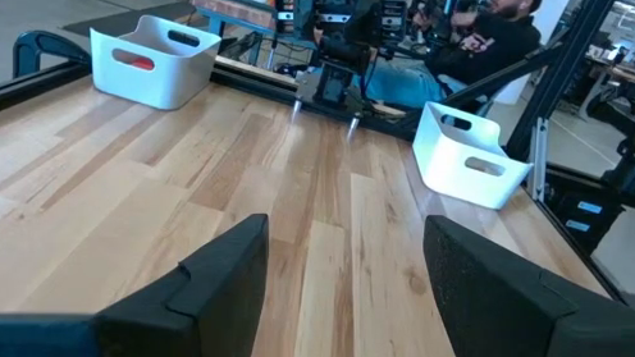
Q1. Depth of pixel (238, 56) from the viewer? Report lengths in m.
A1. 2.27m

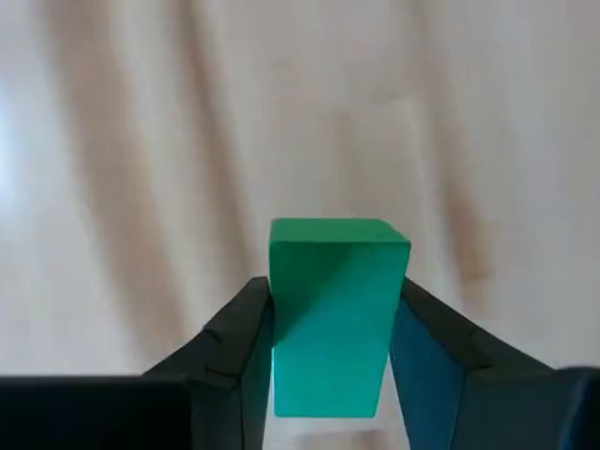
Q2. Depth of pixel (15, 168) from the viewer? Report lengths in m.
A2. 0.22m

